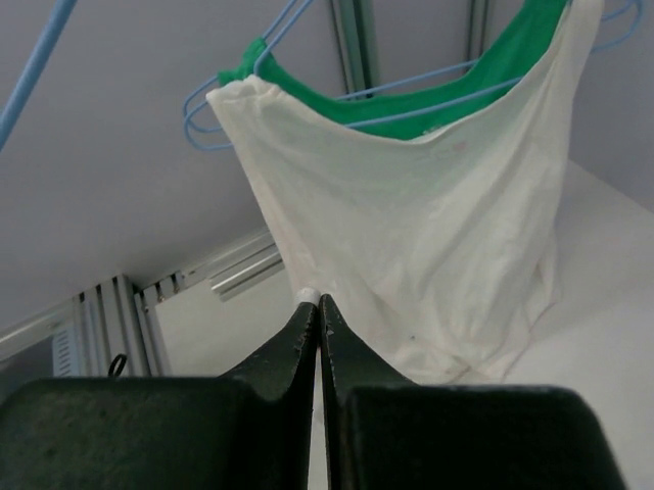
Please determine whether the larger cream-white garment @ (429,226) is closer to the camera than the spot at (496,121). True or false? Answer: false
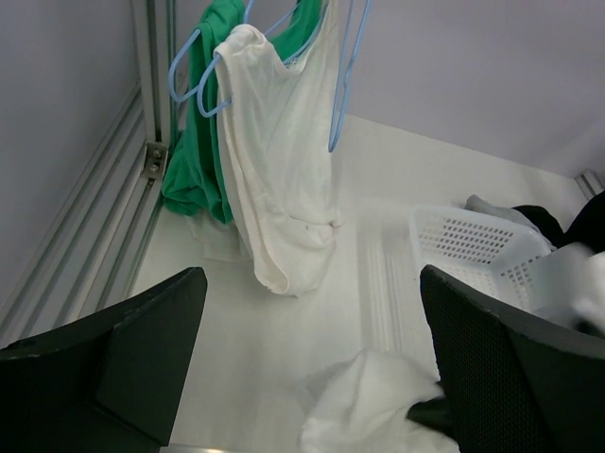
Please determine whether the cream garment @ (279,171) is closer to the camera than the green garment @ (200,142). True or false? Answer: false
